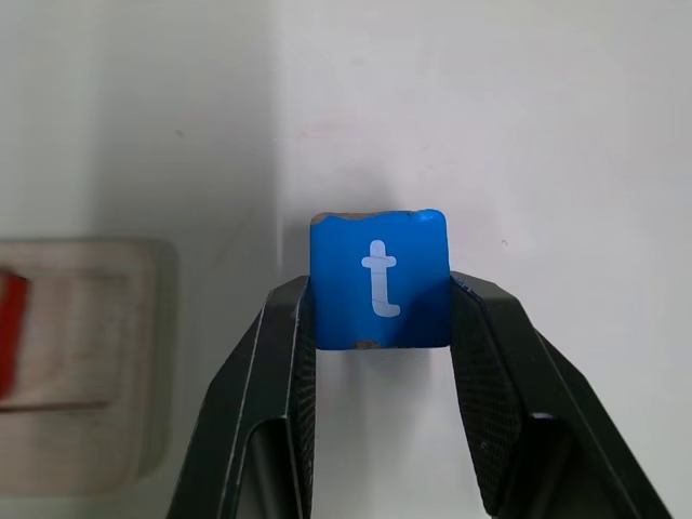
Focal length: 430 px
Input: Compute the position of the blue tile relative to the camera in millimeters. Axis convention: x right, y down, z forward.
Output: (8, 5, 96)
